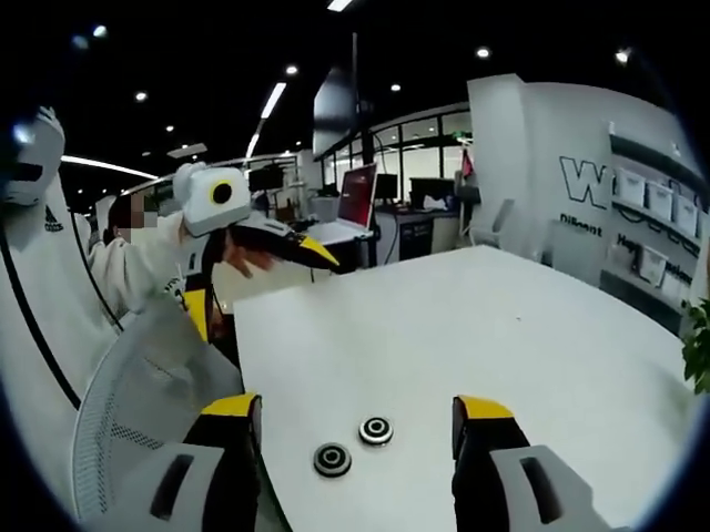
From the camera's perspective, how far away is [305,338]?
0.453 m

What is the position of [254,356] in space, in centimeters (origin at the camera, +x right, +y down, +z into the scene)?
(-19.4, 13.8, 39.7)

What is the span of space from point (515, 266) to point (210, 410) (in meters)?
1.044

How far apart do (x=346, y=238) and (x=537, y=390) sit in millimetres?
655

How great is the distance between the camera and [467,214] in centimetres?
227.6

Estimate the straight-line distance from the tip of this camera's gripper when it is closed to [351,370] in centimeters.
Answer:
25.9

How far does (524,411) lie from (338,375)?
1.006 feet

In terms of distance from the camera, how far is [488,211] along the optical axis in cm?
202.8

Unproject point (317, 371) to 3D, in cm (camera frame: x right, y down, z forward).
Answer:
(-6.7, 14.8, 36.8)

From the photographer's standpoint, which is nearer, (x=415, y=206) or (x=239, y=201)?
(x=239, y=201)

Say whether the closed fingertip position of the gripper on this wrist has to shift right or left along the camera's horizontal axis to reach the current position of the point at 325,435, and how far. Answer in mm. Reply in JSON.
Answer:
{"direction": "left", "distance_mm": 46}

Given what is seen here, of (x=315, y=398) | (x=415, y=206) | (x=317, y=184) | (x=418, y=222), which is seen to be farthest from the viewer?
(x=317, y=184)

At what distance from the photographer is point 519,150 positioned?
1.538 metres

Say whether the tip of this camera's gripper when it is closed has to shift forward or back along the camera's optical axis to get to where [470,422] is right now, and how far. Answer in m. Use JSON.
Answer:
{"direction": "back", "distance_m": 0.051}

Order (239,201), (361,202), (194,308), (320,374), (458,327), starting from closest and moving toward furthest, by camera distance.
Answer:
(194,308) → (239,201) → (320,374) → (458,327) → (361,202)

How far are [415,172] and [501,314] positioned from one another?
3.655m

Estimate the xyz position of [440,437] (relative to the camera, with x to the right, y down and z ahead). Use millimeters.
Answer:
(108, 200, 243)

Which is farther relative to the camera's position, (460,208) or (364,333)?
(460,208)

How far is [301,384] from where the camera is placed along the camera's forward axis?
1.119ft

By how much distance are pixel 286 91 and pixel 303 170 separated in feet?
5.962

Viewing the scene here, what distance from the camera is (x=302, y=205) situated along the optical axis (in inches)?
154.12

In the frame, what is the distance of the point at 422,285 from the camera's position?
67.3 centimetres

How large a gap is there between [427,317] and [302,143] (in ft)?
16.240

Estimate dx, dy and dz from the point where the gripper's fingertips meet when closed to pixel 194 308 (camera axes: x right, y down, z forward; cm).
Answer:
(-15.1, -3.9, 4.9)

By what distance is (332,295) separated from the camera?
628mm

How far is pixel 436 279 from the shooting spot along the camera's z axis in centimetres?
71.0

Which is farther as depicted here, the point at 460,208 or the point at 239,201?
the point at 460,208
